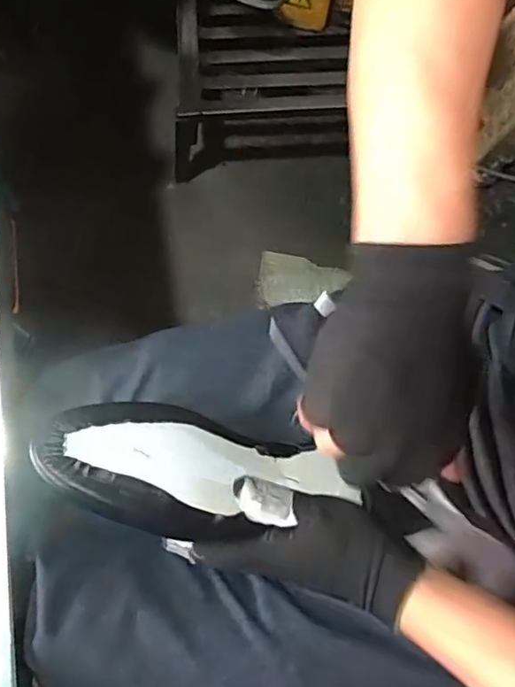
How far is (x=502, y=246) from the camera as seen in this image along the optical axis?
4.159ft

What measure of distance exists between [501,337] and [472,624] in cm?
20.6

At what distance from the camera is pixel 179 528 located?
37.9 cm

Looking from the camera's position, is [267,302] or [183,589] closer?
[183,589]

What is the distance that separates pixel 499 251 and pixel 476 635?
104.8cm

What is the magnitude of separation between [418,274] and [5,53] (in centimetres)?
127.6

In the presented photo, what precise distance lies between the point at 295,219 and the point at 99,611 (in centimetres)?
95.8

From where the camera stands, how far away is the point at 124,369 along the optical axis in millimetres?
450

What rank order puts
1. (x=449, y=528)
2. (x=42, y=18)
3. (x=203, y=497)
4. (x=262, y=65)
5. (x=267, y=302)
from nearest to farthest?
(x=449, y=528) < (x=203, y=497) < (x=267, y=302) < (x=262, y=65) < (x=42, y=18)

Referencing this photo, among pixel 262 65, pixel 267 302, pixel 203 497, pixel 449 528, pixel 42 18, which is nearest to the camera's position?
pixel 449 528

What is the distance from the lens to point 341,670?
0.42m

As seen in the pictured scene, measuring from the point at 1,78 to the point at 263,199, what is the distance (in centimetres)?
67.9

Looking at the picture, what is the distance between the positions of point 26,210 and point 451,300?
1.16 m

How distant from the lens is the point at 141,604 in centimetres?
40.0

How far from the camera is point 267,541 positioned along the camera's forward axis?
15.94 inches

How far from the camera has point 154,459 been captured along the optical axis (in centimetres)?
37.9

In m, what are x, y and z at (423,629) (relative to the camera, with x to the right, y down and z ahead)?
(0.100, 0.179, 0.392)

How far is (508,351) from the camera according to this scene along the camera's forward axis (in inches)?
18.06

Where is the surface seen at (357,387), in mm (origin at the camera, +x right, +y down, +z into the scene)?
(47, 19, 285)

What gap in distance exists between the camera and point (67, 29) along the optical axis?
3.893 feet

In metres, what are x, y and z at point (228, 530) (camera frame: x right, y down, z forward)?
(-0.024, 0.125, 0.392)
